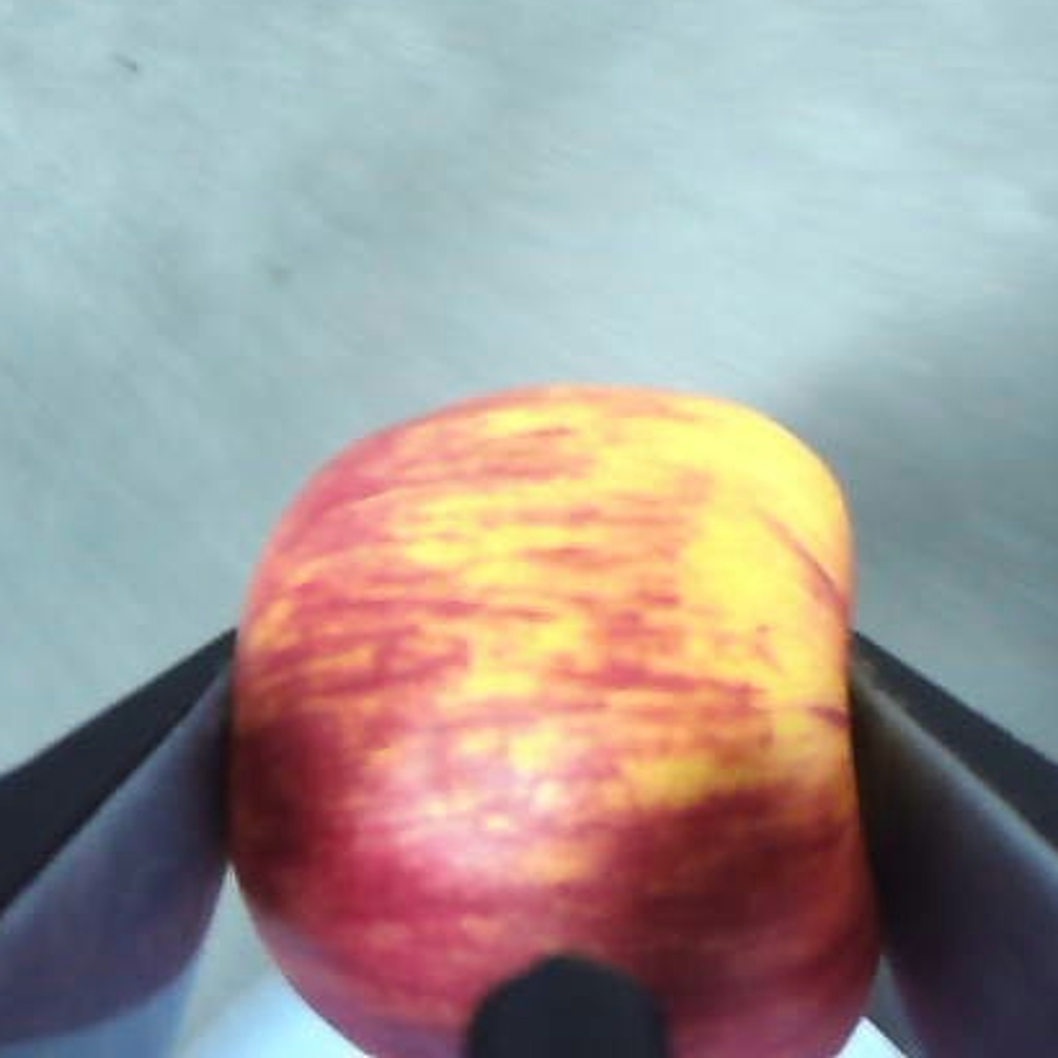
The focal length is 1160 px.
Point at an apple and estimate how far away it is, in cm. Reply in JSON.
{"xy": [543, 677], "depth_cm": 9.2}
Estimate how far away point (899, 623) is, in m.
0.298
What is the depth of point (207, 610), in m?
0.285
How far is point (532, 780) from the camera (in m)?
0.089
